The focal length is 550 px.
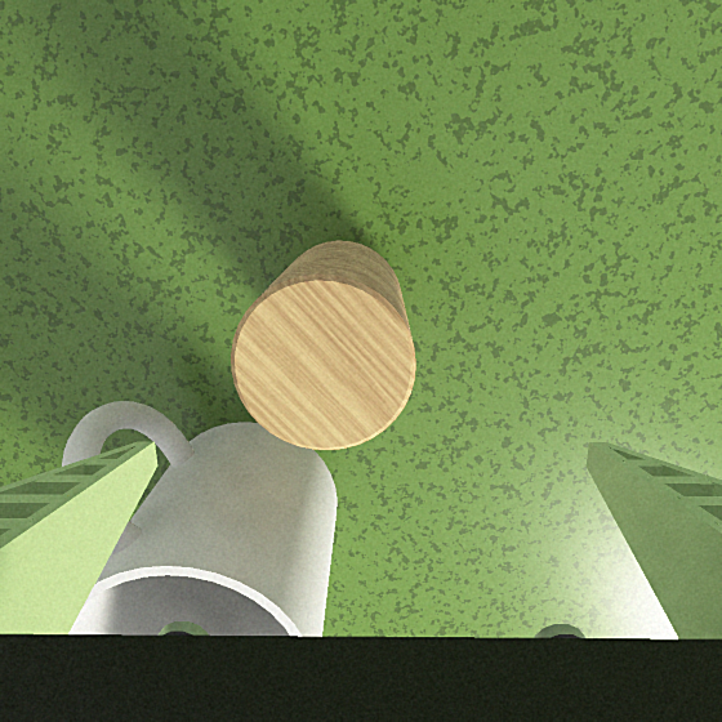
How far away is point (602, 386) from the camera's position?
0.229 meters

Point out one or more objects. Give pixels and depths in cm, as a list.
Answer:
- cylinder [326, 350]: 14.1 cm
- mug [214, 530]: 16.6 cm

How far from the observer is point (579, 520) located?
24.9 cm

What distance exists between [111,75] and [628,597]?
1.015 ft

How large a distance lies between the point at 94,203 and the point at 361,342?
0.446 feet

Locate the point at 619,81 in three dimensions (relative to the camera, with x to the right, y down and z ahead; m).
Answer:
(0.090, -0.098, 0.194)

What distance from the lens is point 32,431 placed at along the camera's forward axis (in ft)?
0.795

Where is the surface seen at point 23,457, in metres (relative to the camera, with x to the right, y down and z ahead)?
(-0.150, 0.043, 0.246)

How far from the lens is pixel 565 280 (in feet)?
0.709

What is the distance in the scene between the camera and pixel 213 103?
0.200m

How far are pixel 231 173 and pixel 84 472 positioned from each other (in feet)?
0.455

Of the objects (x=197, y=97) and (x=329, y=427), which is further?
(x=197, y=97)

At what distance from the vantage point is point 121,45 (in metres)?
0.195

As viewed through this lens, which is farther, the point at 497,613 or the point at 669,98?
the point at 497,613

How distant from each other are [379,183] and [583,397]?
121 mm

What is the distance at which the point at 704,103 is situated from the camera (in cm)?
19.6

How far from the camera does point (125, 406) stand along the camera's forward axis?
19.4 centimetres

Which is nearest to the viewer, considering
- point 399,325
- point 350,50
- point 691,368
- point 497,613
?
point 399,325
